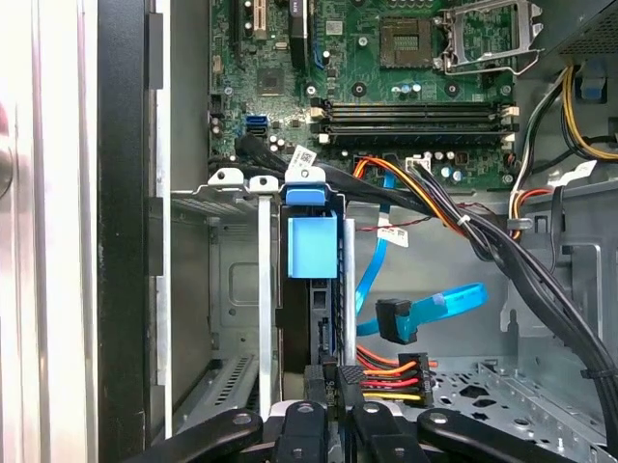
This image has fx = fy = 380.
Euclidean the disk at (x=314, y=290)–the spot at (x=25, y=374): 0.30 metres
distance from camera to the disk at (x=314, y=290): 0.17 metres
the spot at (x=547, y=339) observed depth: 0.27 metres
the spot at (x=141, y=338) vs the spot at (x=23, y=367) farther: the spot at (x=23, y=367)
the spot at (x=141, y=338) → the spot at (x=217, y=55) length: 0.24 metres
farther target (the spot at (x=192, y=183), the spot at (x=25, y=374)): the spot at (x=25, y=374)
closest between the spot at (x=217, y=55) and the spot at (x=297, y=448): the spot at (x=297, y=448)
